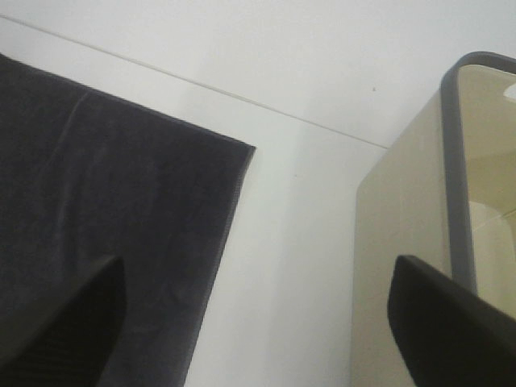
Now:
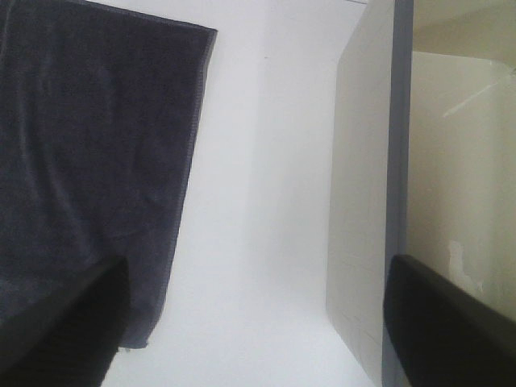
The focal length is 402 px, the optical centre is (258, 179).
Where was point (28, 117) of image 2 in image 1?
[71, 198]
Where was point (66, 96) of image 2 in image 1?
[112, 184]
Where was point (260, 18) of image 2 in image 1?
[293, 144]
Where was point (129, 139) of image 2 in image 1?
[164, 231]
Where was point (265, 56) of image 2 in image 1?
[296, 175]
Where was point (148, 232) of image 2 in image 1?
[168, 330]
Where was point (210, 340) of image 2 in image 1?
out of view
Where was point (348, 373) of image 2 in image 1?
out of view
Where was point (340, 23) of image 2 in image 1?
[360, 158]
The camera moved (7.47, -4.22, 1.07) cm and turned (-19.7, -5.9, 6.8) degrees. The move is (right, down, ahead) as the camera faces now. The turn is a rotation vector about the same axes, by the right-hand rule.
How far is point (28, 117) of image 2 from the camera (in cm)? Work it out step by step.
Match in image 1: (71, 198)
Lens distortion: small
Without the rotation = (71, 198) rotated by (19.7, 5.9, -6.8) degrees = (109, 79)
Parallax in x = 109 - 28 = 81 px
Pixels from centre = 109 - 258 = -149 px
Depth = (focal length · move right - pixels from centre · move ahead) / parallax = (402 · 7.47 - (-149) · 1.07) / 81 = (3002.94 - (-159.43)) / 81 = 3162.37 / 81 = 39.0 cm
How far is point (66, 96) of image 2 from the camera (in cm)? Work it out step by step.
Match in image 1: (112, 184)
Lens distortion: small
Without the rotation = (112, 184) rotated by (19.7, 5.9, -6.8) degrees = (145, 59)
Parallax in x = 145 - 66 = 79 px
Pixels from centre = 145 - 258 = -113 px
Depth = (focal length · move right - pixels from centre · move ahead) / parallax = (402 · 7.47 - (-113) · 1.07) / 79 = (3002.94 - (-120.91)) / 79 = 3123.85 / 79 = 39.5 cm
